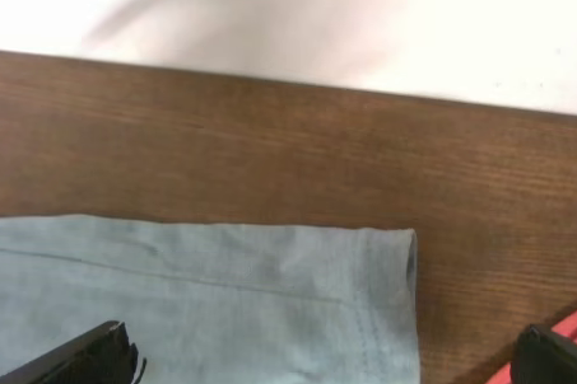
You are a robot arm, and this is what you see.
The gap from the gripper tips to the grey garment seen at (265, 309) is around 7.5cm.
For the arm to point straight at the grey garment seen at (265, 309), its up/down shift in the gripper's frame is 4.0cm down.
